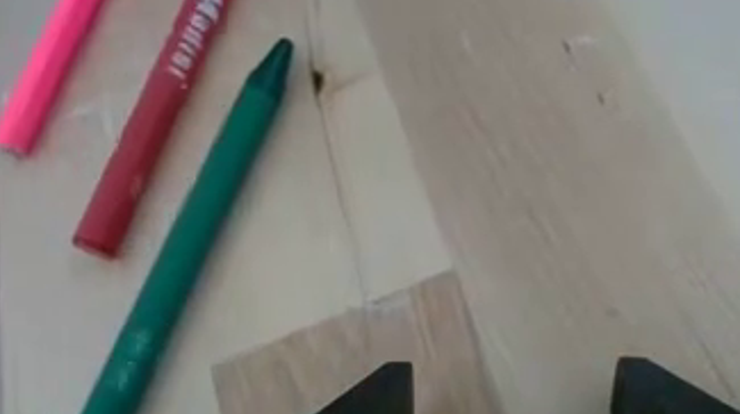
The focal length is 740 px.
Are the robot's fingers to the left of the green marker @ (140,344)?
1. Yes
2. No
2

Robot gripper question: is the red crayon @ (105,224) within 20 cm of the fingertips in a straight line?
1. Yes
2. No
1

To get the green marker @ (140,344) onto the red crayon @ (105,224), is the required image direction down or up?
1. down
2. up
2

